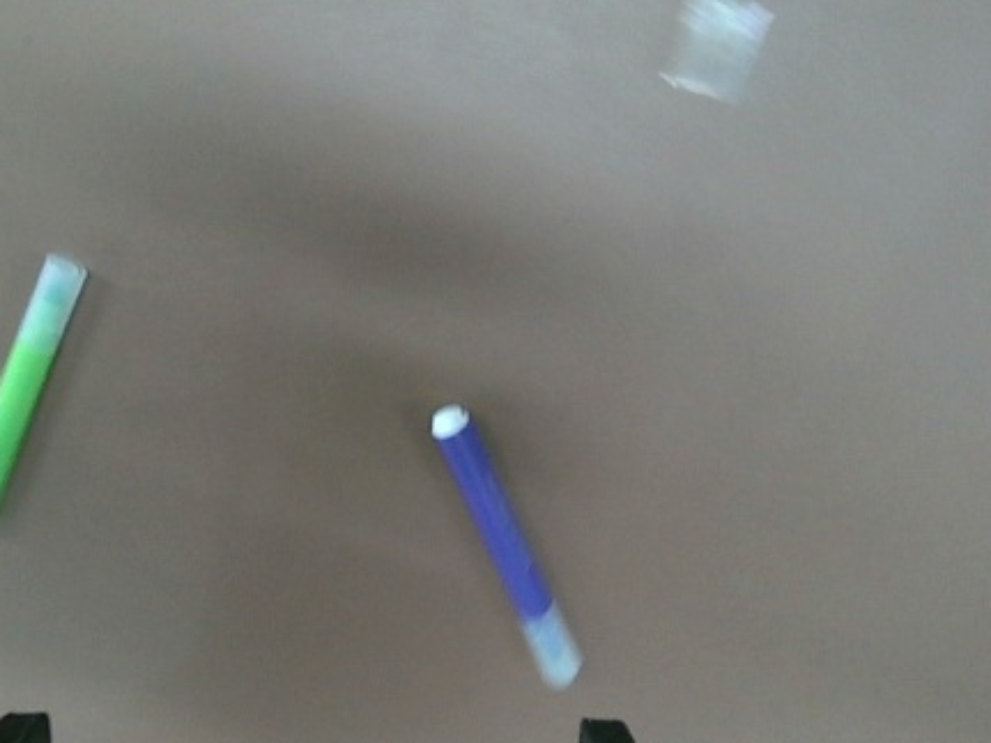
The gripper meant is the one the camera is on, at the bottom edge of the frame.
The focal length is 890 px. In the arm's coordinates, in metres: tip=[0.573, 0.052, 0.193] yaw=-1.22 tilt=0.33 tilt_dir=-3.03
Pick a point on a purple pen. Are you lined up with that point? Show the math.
Purple pen: pixel (504, 544)
Going straight down, the gripper lands at: (386, 362)
Offset right in the picture ≈ 0.047 m
Offset up in the picture ≈ -0.073 m
Picture right, in the arm's axes = (cos(yaw), sin(yaw)) = (cos(-1.22), sin(-1.22)) = (0.344, -0.939)
Picture up, in the arm's axes = (-sin(yaw), cos(yaw)) = (0.939, 0.344)
Move = offset right · picture right + offset up · picture up = 0.047 · (0.344, -0.939) + (-0.073) · (0.939, 0.344) = (-0.052, -0.069) m
Goal = tip + move = (0.573, 0.052) + (-0.052, -0.069) = (0.521, -0.017) m
Distance to move = √((-0.052)² + (-0.069)²) = 0.086 m
Lined up (within 0.02 m)? 0.086 ≥ 0.02, so no
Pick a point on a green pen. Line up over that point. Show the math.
Green pen: pixel (14, 399)
Going straight down, the gripper lands at: (386, 362)
Offset right in the picture ≈ -0.151 m
Offset up in the picture ≈ -0.016 m
Picture right, in the arm's axes = (cos(yaw), sin(yaw)) = (cos(-1.22), sin(-1.22)) = (0.344, -0.939)
Picture up, in the arm's axes = (-sin(yaw), cos(yaw)) = (0.939, 0.344)
Move = offset right · picture right + offset up · picture up = -0.151 · (0.344, -0.939) + (-0.016) · (0.939, 0.344) = (-0.067, 0.136) m
Goal = tip + move = (0.573, 0.052) + (-0.067, 0.136) = (0.506, 0.188) m
Distance to move = √((-0.067)² + 0.136²) = 0.152 m
Lined up to begin with (within 0.02 m)? 0.152 ≥ 0.02, so no
